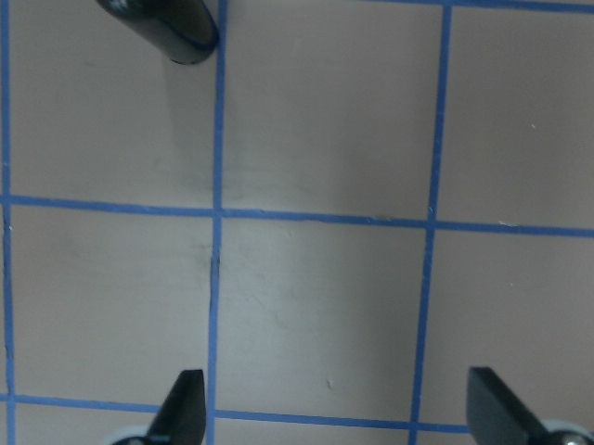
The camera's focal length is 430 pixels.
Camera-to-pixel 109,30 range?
46.4cm

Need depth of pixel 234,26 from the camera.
46.2cm

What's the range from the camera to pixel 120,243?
48.8cm

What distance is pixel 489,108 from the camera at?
46.6cm

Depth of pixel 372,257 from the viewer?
48.5cm

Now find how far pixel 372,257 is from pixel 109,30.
38.2cm

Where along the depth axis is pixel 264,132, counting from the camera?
47.3cm

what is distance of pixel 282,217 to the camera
48.2cm

